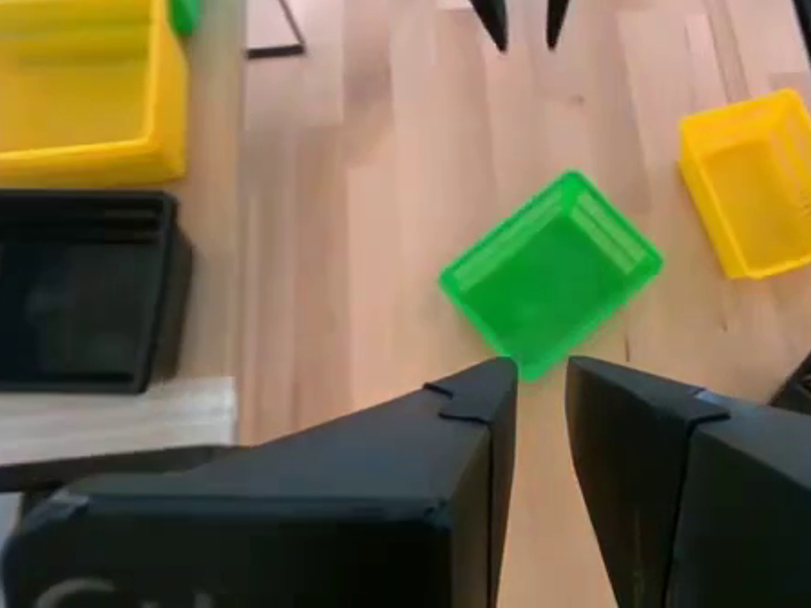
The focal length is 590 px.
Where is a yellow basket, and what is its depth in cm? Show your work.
Location: (781, 216)
Opposite edges: (732, 105), (802, 264)
Apparent size = √((802 - 732)² + (264 - 105)²) = 174 px
Actual size ≈ 16.1 cm
Depth = focal length × actual size / apparent size = 590 × 16.1 / 174 = 54.6 cm
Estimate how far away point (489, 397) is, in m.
0.082
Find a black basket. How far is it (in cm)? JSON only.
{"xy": [49, 272], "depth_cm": 36.5}
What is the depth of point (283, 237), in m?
0.538
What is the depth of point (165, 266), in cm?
31.9
